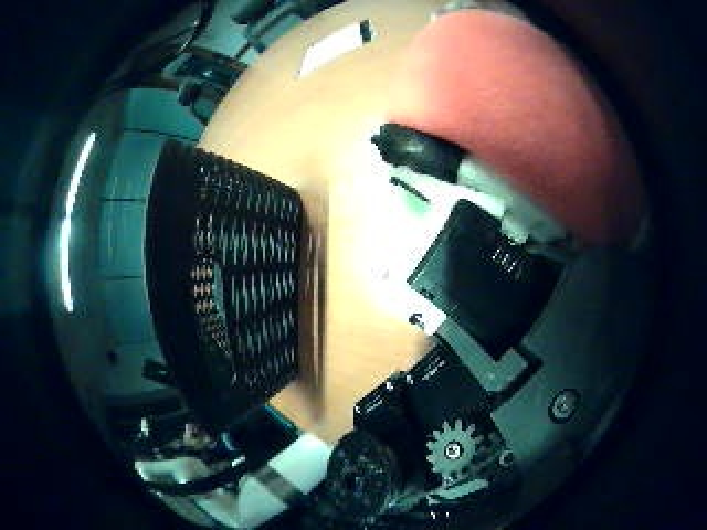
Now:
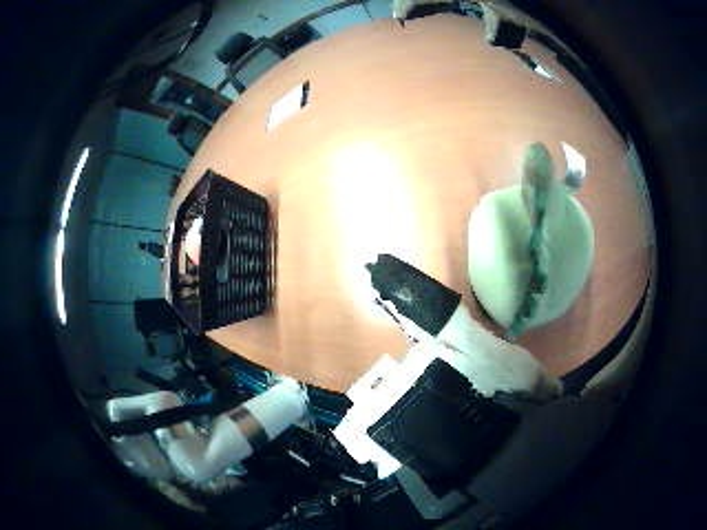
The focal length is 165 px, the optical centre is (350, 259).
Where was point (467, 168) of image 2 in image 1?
out of view
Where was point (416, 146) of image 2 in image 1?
out of view
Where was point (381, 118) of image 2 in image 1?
out of view
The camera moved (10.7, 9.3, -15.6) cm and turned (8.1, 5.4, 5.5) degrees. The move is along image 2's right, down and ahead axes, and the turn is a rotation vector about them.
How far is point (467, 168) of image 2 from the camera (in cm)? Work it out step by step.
Match in image 1: out of view, so can't triangulate
Estimated depth: about 17.3 cm
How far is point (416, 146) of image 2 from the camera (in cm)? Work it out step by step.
Match in image 1: out of view, so can't triangulate
Estimated depth: about 20.2 cm
